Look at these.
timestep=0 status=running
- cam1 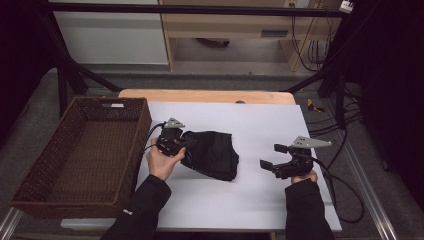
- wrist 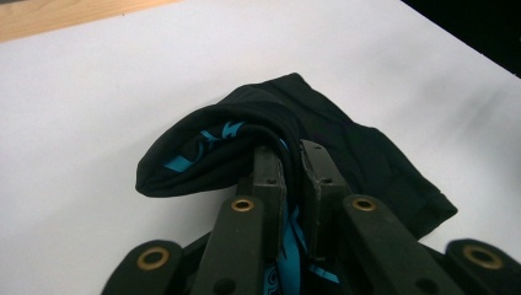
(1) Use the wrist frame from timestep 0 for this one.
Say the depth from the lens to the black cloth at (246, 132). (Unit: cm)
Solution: 10.9
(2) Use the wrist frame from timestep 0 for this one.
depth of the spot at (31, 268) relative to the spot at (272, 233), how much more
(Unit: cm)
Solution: 7.6
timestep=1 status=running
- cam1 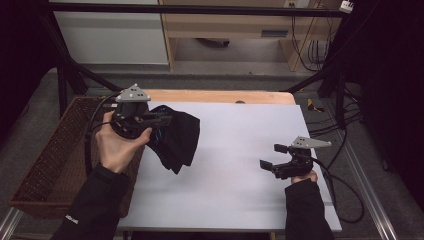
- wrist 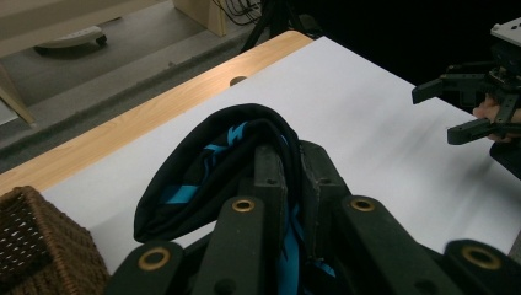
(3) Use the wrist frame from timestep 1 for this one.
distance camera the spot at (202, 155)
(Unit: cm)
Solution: 13.5
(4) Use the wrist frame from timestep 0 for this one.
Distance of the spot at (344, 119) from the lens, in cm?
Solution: 24.9
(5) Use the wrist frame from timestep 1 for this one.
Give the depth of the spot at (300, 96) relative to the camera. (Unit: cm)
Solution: 52.2
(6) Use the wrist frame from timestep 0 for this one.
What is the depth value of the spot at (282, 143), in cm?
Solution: 9.9
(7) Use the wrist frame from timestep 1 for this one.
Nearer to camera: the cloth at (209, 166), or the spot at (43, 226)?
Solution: cloth at (209, 166)
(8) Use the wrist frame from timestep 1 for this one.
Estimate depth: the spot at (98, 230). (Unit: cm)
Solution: 35.6
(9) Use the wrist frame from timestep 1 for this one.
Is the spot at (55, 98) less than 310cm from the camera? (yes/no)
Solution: Yes
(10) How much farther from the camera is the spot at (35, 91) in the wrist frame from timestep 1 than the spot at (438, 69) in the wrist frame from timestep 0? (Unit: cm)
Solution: 106.6
